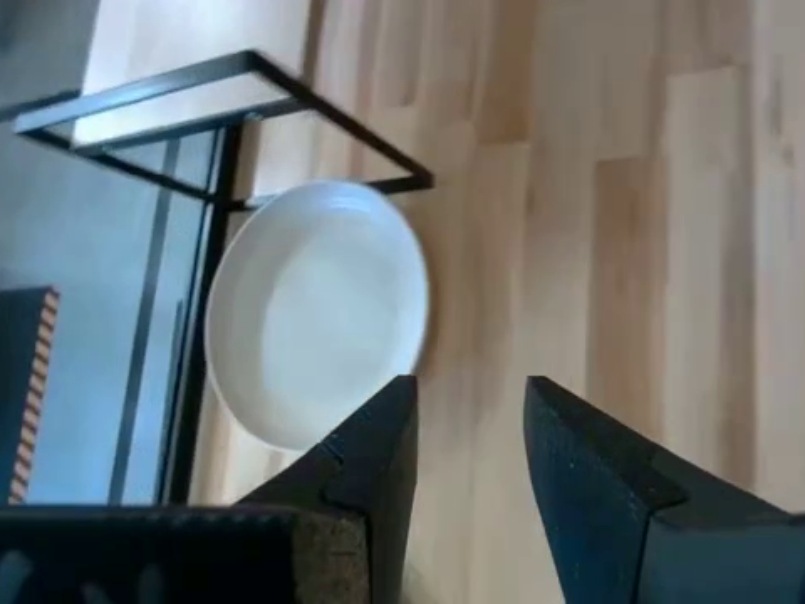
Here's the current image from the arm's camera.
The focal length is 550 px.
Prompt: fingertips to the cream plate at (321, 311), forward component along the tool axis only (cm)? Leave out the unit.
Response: 29.8

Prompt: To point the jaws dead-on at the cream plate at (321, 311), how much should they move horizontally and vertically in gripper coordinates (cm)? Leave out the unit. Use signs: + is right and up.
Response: [-9.4, -9.2]

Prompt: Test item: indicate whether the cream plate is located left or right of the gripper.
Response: left

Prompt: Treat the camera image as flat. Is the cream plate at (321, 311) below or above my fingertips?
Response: above

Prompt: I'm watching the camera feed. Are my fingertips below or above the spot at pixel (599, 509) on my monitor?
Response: above

